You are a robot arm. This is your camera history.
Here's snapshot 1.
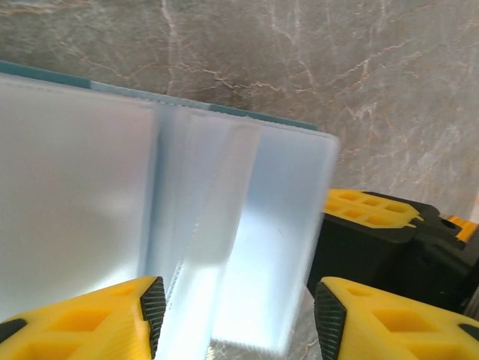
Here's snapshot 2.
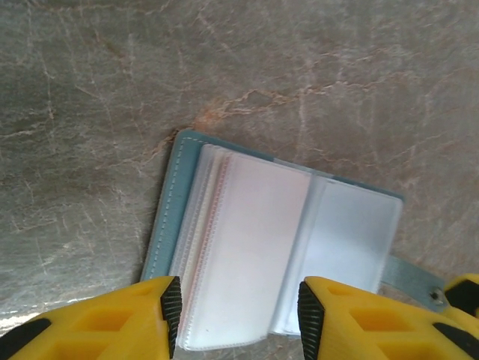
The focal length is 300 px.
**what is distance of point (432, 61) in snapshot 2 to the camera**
About 24.0 centimeters

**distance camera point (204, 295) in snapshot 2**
About 14.2 centimeters

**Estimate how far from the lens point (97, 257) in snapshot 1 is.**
About 10.7 centimeters

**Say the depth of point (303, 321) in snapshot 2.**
About 9.1 centimeters

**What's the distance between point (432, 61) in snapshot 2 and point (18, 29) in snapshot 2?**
About 27.9 centimeters

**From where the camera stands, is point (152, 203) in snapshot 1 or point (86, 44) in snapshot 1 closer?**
Point (86, 44) in snapshot 1

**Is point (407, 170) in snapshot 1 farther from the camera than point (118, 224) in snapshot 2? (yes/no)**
Yes

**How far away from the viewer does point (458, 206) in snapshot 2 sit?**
About 32.8 centimeters

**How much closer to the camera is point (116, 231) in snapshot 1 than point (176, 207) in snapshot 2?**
2.4 centimeters

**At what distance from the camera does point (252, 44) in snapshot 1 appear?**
About 13.3 centimeters

